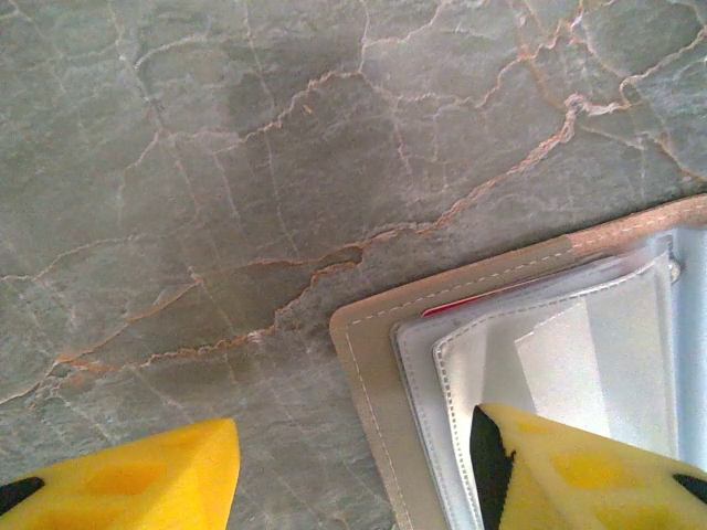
Query: Give me the depth of the point at column 457, row 200. Answer in cm. No need to be exact. Don't use digits.
Result: Ten centimetres
Query: Give the depth of the point at column 51, row 452 relative to the camera. Answer in cm. No need to be exact. Don't use digits.
Result: Eleven centimetres
Query: How far is the point at column 51, row 452 located from the point at column 541, row 475 in cm? No need to be exact. Don't use digits.
Result: Eleven centimetres
Query: Which one is more in the foreground, the point at column 541, row 475 or the point at column 566, row 283?
Result: The point at column 541, row 475
Query: Work out how far the point at column 343, row 293 is from the camera's viewpoint. Answer in cm. No need to be exact. Don't use digits.
Result: Ten centimetres
Query: What's the 3D distance the point at column 457, row 200 to the point at column 181, row 243 in cm? No need to be exact. Don't use digits.
Result: Six centimetres
